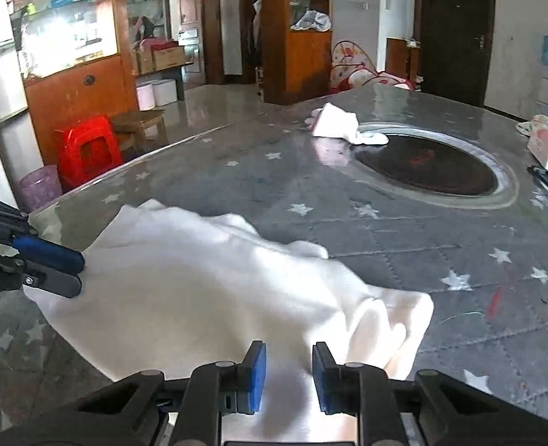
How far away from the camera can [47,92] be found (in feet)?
5.111

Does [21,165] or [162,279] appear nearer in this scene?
[162,279]

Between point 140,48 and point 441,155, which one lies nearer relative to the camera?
point 441,155

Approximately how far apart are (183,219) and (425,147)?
1.375 feet

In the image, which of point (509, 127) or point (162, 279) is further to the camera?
point (509, 127)

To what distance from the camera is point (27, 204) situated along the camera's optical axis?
55.74 inches

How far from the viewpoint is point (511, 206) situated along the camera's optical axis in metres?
0.351

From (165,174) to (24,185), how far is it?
4.893 ft

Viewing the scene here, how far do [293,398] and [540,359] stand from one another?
18.6 centimetres

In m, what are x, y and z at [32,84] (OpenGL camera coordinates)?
(-1.382, 0.851, -1.457)

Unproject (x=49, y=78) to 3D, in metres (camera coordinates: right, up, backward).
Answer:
(-1.316, 0.899, -1.542)

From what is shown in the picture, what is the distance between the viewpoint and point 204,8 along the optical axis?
159.52 inches

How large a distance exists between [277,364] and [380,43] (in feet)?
12.911

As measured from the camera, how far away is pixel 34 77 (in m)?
1.478

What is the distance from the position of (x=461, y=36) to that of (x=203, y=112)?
10.826 feet

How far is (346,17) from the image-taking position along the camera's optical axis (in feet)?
10.801

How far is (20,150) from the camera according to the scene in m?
1.444

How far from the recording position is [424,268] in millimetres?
259

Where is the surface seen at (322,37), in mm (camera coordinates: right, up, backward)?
(516, 2116, -3388)

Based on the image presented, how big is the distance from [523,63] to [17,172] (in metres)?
4.824

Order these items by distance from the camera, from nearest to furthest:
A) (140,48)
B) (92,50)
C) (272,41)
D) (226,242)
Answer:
(226,242)
(92,50)
(272,41)
(140,48)

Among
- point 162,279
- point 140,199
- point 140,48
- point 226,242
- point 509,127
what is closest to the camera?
point 162,279

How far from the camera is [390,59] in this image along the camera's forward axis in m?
3.485
